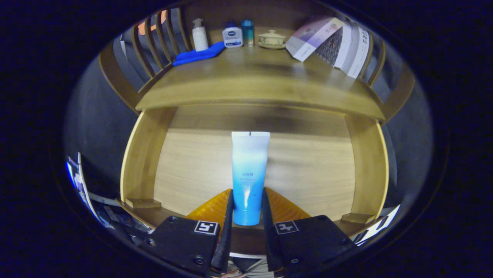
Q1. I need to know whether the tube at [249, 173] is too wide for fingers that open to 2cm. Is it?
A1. yes

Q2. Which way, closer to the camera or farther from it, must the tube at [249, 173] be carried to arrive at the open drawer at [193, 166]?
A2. farther

